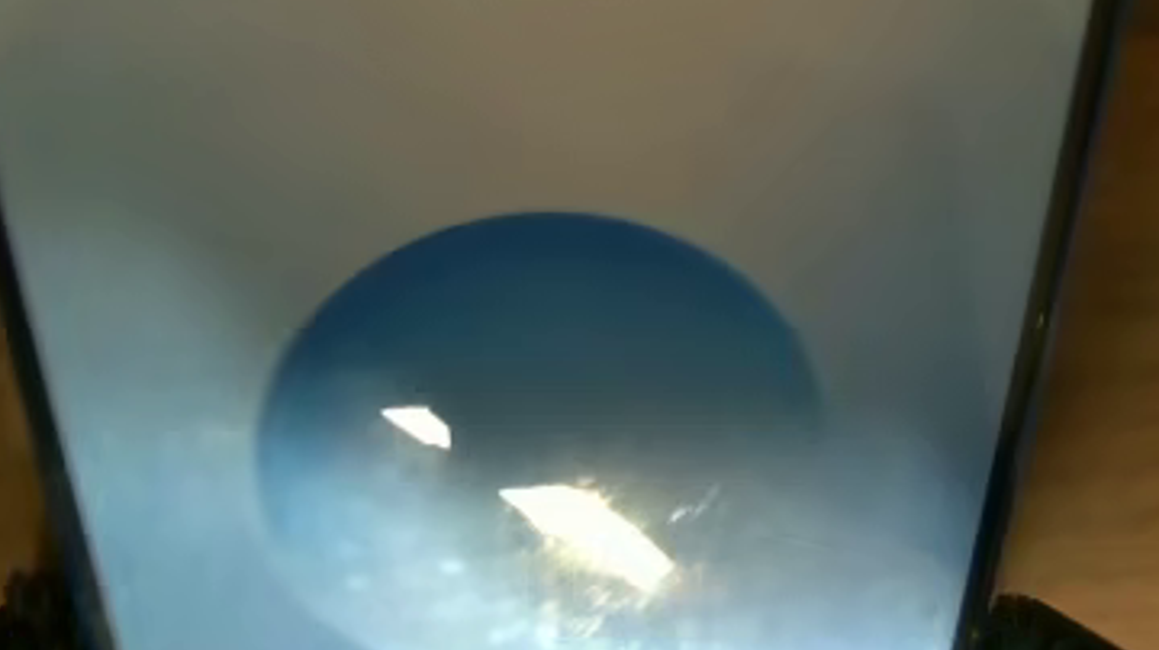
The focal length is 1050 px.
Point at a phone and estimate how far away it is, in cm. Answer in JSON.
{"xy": [526, 85], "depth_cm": 6.6}
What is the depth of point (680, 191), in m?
0.07
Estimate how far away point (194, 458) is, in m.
0.08
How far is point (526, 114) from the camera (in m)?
0.07
